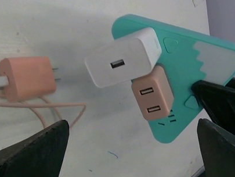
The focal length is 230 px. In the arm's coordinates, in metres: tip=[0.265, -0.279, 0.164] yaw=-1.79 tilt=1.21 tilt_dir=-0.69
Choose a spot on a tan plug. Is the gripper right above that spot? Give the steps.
Tan plug: pixel (152, 94)
Where the gripper would land: (26, 120)
Error right in the picture ≈ 0.041 m
Error up in the picture ≈ 0.022 m
Picture right, in the arm's axes = (cos(yaw), sin(yaw)) = (cos(-1.79), sin(-1.79)) = (-0.217, -0.976)
Picture up, in the arm's axes = (-sin(yaw), cos(yaw)) = (0.976, -0.217)
Move = error right × picture right + error up × picture up = 0.041 × (-0.217, -0.976) + 0.022 × (0.976, -0.217) = (0.013, -0.045) m
New position = tip + move = (0.265, -0.279) + (0.013, -0.045) = (0.278, -0.324) m
Distance to move = √(0.013² + (-0.045)²) = 0.047 m
Lined up (within 0.02 m)? 0.047 ≥ 0.02, so no
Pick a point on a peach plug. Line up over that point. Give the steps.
Peach plug: pixel (23, 79)
Where the gripper would land: (26, 120)
Error right in the picture ≈ -0.020 m
Error up in the picture ≈ 0.039 m
Picture right, in the arm's axes = (cos(yaw), sin(yaw)) = (cos(-1.79), sin(-1.79)) = (-0.217, -0.976)
Picture up, in the arm's axes = (-sin(yaw), cos(yaw)) = (0.976, -0.217)
Move = error right × picture right + error up × picture up = -0.020 × (-0.217, -0.976) + 0.039 × (0.976, -0.217) = (0.042, 0.011) m
New position = tip + move = (0.265, -0.279) + (0.042, 0.011) = (0.307, -0.268) m
Distance to move = √(0.042² + 0.011²) = 0.043 m
Lined up before the move (within 0.02 m)? 0.043 ≥ 0.02, so no
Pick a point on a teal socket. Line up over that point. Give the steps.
Teal socket: pixel (212, 60)
Where the gripper would land: (26, 120)
Error right in the picture ≈ 0.092 m
Error up in the picture ≈ 0.057 m
Picture right, in the arm's axes = (cos(yaw), sin(yaw)) = (cos(-1.79), sin(-1.79)) = (-0.217, -0.976)
Picture up, in the arm's axes = (-sin(yaw), cos(yaw)) = (0.976, -0.217)
Move = error right × picture right + error up × picture up = 0.092 × (-0.217, -0.976) + 0.057 × (0.976, -0.217) = (0.036, -0.102) m
New position = tip + move = (0.265, -0.279) + (0.036, -0.102) = (0.301, -0.381) m
Distance to move = √(0.036² + (-0.102)²) = 0.108 m
Lined up before the move (within 0.02 m)? 0.108 ≥ 0.02, so no
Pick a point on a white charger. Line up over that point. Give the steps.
White charger: pixel (122, 57)
Where the gripper would land: (26, 120)
Error right in the picture ≈ 0.009 m
Error up in the picture ≈ 0.049 m
Picture right, in the arm's axes = (cos(yaw), sin(yaw)) = (cos(-1.79), sin(-1.79)) = (-0.217, -0.976)
Picture up, in the arm's axes = (-sin(yaw), cos(yaw)) = (0.976, -0.217)
Move = error right × picture right + error up × picture up = 0.009 × (-0.217, -0.976) + 0.049 × (0.976, -0.217) = (0.046, -0.019) m
New position = tip + move = (0.265, -0.279) + (0.046, -0.019) = (0.311, -0.298) m
Distance to move = √(0.046² + (-0.019)²) = 0.050 m
Lined up before the move (within 0.02 m)? 0.050 ≥ 0.02, so no
